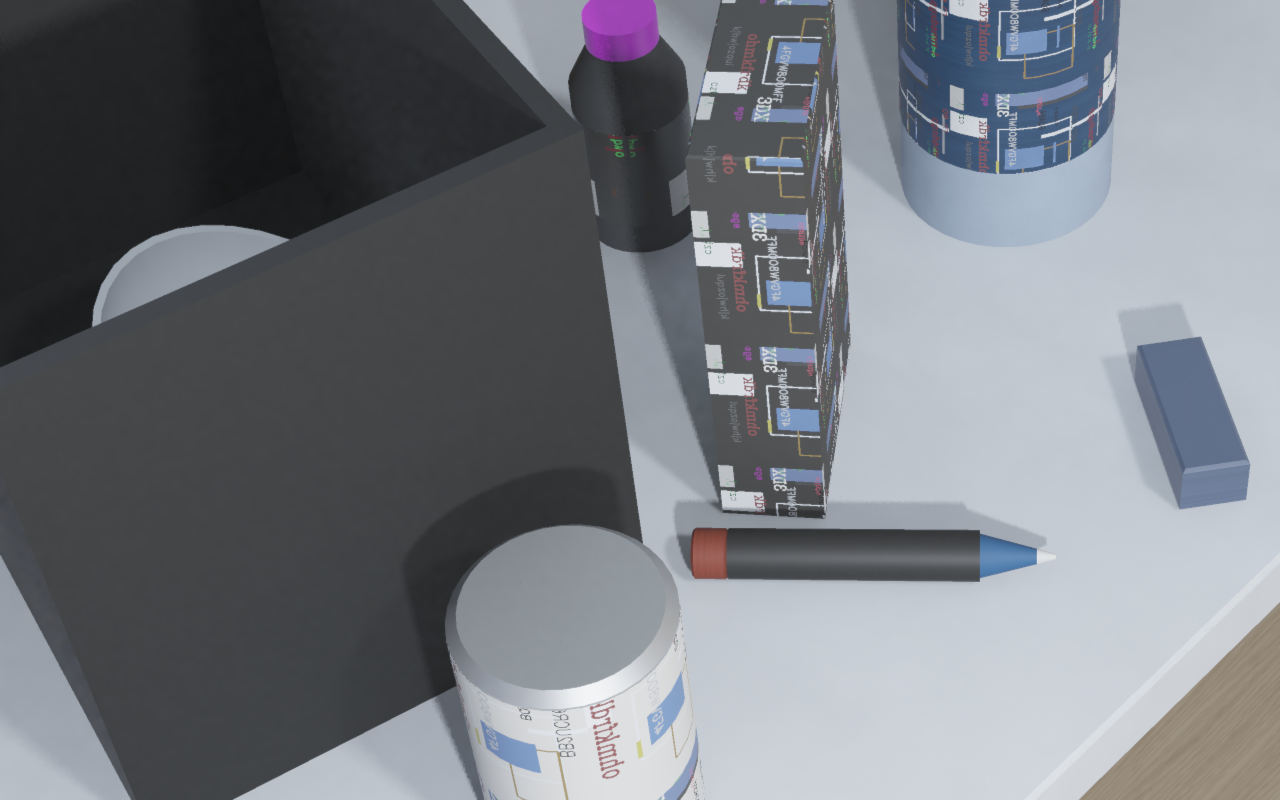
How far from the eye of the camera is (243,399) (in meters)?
0.763

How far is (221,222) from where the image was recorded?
1.087 metres

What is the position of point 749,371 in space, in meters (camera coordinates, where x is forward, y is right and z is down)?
(0.888, 0.039, -0.010)

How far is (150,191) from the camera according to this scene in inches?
42.13

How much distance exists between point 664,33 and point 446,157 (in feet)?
0.955

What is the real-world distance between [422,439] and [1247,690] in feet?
3.336

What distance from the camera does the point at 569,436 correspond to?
0.851 metres

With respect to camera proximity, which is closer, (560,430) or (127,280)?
(560,430)

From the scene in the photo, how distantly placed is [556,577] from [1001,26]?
0.305 metres

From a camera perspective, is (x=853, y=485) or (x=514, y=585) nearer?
(x=514, y=585)

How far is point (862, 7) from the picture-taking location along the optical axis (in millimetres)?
1154

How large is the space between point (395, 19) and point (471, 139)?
5.5 centimetres

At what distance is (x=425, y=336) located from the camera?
2.581 feet

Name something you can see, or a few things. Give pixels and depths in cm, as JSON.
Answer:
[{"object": "box", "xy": [772, 252], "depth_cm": 84.4}, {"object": "bottle", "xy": [633, 125], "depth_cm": 100.3}]

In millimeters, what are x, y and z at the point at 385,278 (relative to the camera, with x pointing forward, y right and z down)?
(763, -78, -37)

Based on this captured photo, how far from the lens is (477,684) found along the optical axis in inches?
30.17

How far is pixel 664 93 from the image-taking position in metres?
1.001

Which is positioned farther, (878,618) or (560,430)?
(878,618)
